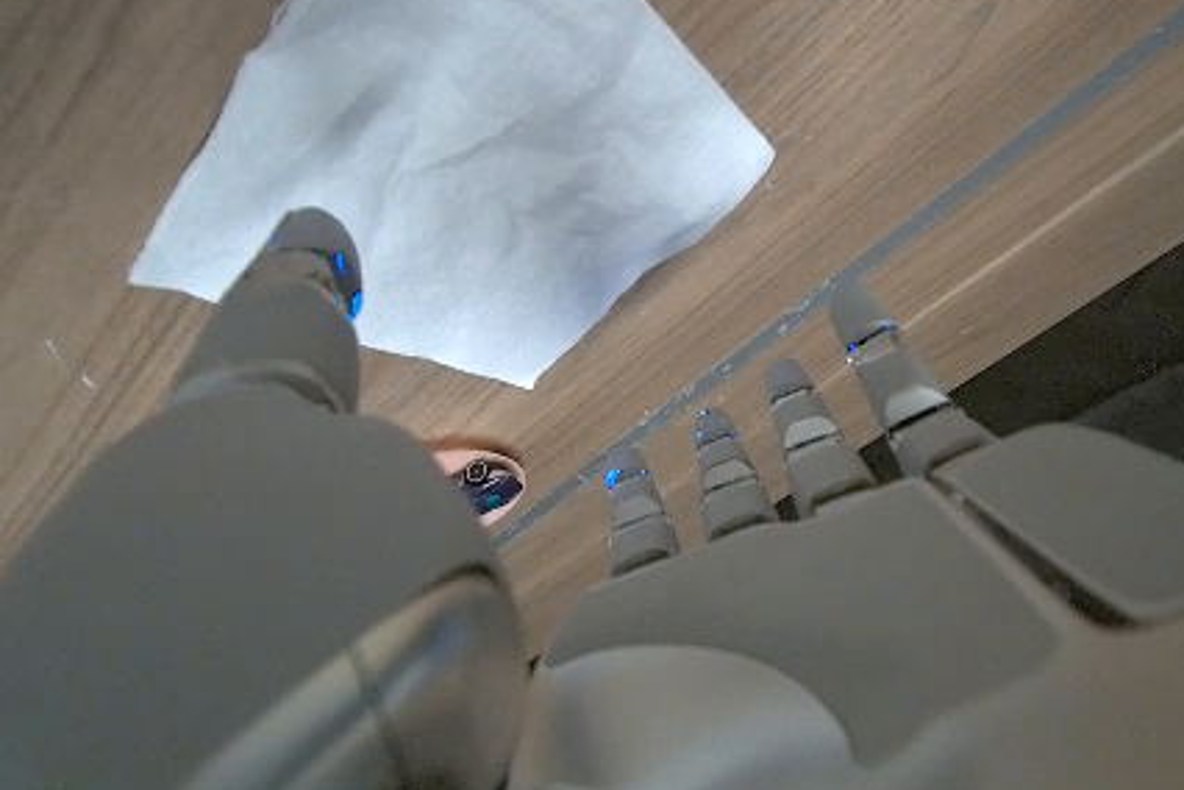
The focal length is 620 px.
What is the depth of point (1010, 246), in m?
0.365
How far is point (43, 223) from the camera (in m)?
0.158
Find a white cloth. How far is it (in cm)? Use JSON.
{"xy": [473, 104], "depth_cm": 17.2}
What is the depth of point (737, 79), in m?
0.202
